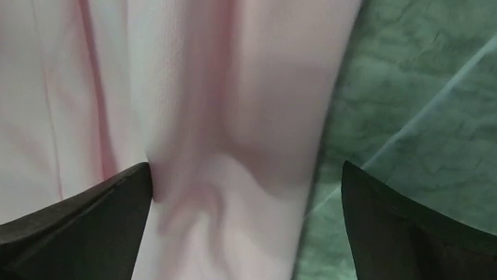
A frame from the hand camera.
Is the pointing axis of your fingers within 22 millimetres of the pink cloth located at (172, 35)? Answer: No.
Estimate how far from the lens the pink cloth located at (172, 35) is. Use millimeters. Answer: 131
